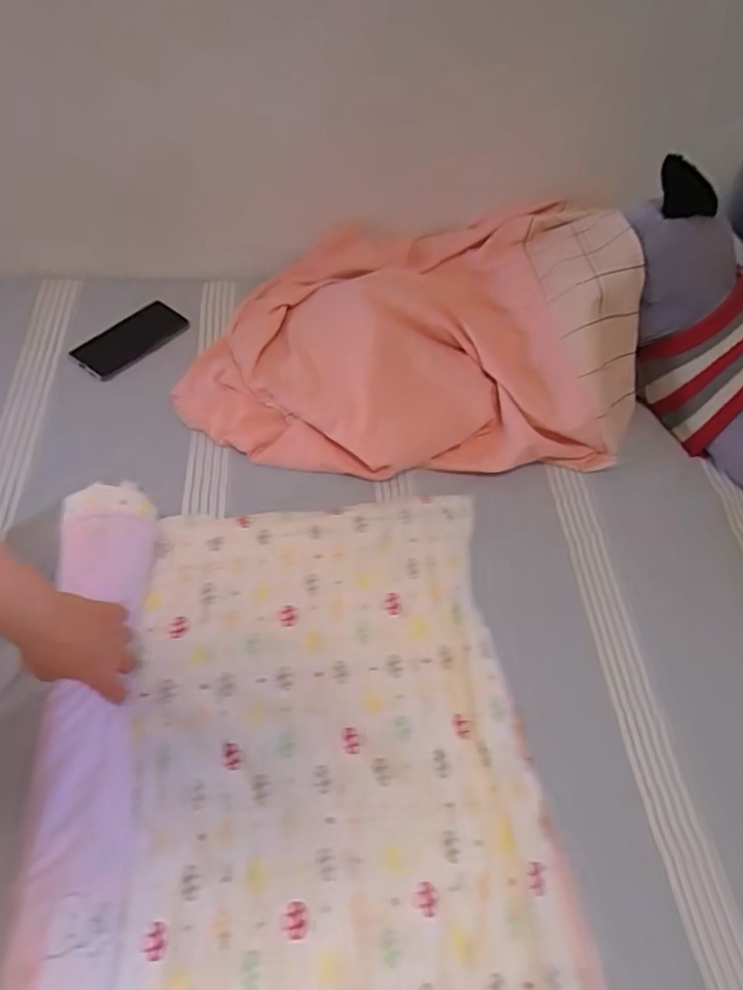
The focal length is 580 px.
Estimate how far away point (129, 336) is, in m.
0.874
